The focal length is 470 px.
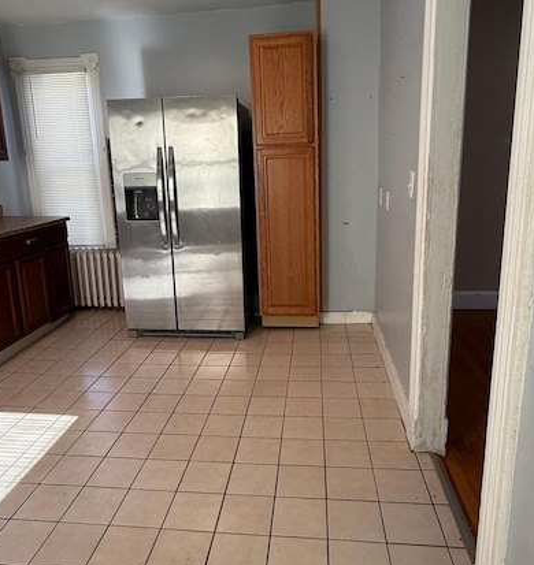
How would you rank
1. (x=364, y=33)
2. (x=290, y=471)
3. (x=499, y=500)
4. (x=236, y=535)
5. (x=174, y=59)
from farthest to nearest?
(x=174, y=59)
(x=364, y=33)
(x=290, y=471)
(x=236, y=535)
(x=499, y=500)

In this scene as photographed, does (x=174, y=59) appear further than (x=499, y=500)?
Yes

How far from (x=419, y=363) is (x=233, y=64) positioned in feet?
9.62

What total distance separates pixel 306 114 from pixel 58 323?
267cm

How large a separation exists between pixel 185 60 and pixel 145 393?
2768 millimetres

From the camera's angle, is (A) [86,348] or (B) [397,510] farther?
(A) [86,348]

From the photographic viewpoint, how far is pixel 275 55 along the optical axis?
320 cm

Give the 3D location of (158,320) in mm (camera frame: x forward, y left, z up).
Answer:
(3647, 854, -292)

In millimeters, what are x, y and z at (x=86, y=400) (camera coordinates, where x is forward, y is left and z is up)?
(2747, 1059, -684)

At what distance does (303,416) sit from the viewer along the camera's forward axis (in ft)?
8.24

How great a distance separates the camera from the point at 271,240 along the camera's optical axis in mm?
3557

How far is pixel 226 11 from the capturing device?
3.77 metres

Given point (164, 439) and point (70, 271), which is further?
point (70, 271)

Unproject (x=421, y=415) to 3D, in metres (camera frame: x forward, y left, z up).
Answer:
(2.16, -0.69, -0.59)

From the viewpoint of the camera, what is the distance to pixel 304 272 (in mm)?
3588

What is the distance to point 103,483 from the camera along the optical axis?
6.67 ft

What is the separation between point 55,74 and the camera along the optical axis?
406 centimetres

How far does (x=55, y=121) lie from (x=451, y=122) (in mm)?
3611

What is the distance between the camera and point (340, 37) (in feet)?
11.0

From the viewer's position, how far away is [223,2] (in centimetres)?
358

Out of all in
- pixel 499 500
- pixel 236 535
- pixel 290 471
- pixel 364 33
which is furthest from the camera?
pixel 364 33

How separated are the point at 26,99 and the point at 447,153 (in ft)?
12.6

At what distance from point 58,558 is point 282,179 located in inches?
103
